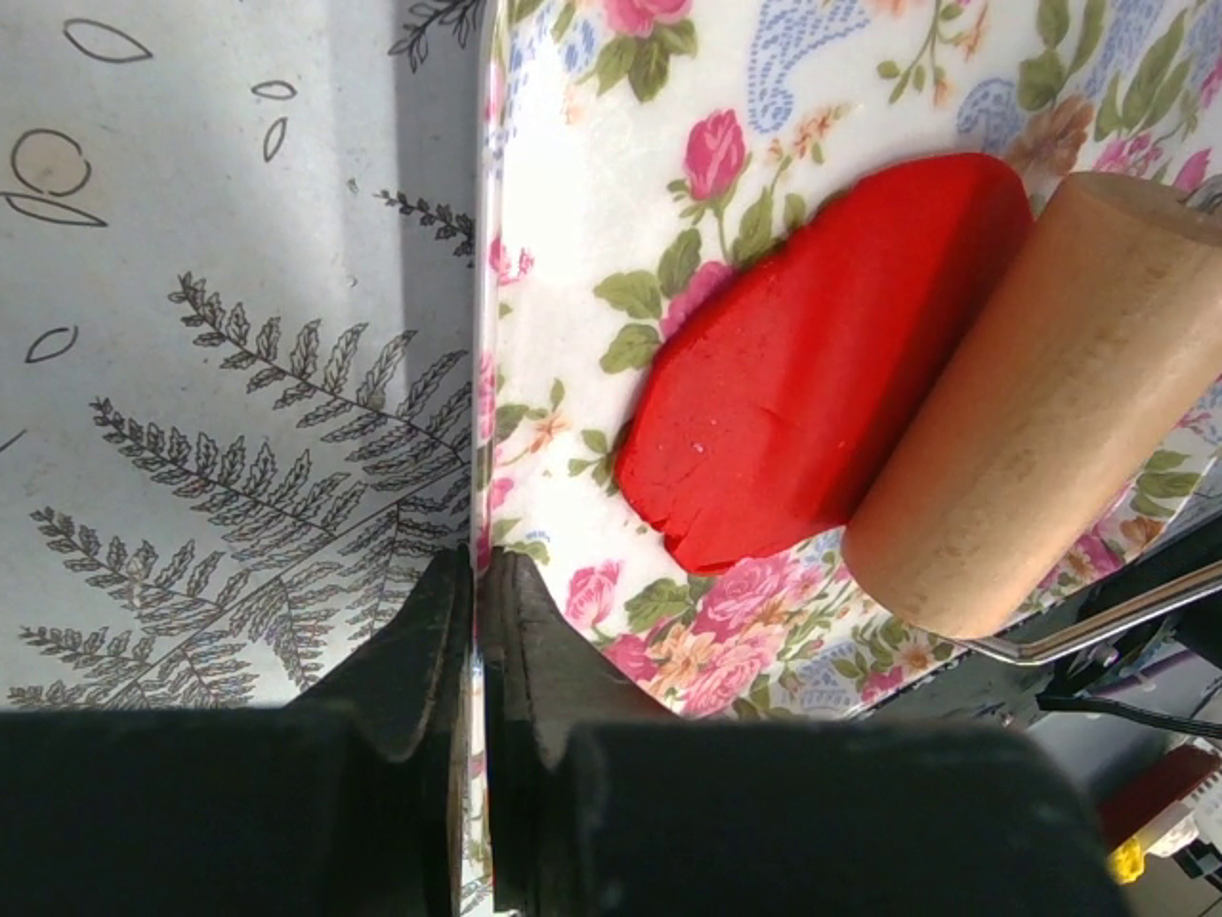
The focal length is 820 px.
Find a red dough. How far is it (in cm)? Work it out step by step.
Pixel: (797, 371)
Edge pixels: (675, 558), (929, 158)
Size in the image = sqrt((929 - 675)^2 + (558 - 158)^2) = 474 px
True size ≈ 9.0 cm
Distance = focal length * true size / size in the image = 820 * 9.0 / 474 = 15.6 cm
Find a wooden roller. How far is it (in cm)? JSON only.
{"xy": [1146, 285], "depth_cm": 13.9}
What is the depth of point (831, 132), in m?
0.136
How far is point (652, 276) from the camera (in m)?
0.134
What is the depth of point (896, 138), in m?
0.144
